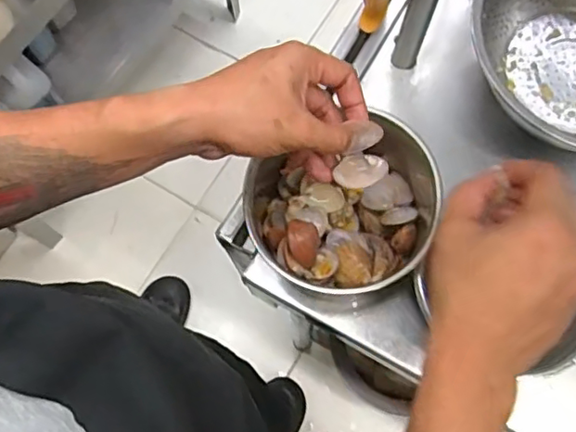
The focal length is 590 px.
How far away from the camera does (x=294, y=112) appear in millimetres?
380

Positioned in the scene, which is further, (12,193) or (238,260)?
(238,260)

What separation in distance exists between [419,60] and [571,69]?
0.152m

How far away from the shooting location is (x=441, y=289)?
338 millimetres

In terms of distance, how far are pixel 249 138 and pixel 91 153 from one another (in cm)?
9.8

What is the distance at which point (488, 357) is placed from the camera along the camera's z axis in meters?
0.325

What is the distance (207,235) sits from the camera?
56.74 inches

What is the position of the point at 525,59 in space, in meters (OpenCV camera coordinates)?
(0.242, -0.159, 0.606)

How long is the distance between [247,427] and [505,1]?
47.7cm

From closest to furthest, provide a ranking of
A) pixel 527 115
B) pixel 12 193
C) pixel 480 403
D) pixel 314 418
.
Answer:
1. pixel 480 403
2. pixel 12 193
3. pixel 527 115
4. pixel 314 418

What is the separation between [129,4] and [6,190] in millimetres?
1195

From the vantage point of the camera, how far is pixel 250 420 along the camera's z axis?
0.383 metres

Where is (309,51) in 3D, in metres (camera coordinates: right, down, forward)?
(0.014, -0.111, 0.401)

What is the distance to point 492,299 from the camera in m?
0.327

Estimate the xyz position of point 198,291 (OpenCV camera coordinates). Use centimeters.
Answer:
(-21.5, 18.0, 141.7)

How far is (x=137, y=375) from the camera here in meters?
0.258

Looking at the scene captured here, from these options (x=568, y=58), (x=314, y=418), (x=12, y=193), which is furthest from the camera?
(x=314, y=418)

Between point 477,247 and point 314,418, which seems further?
point 314,418

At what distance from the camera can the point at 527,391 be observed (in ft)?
1.760

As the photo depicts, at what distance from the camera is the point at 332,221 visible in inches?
21.09

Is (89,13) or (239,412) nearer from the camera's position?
(239,412)

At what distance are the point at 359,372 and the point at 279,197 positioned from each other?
2.090 ft

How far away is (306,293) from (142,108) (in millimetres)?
267
